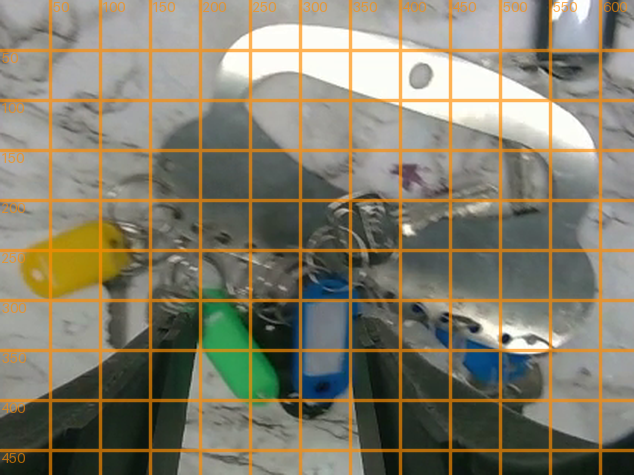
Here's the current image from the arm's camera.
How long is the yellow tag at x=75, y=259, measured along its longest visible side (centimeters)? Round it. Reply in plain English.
Maybe 4 cm.
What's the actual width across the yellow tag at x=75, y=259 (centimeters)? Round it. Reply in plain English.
Looks like 2 cm.
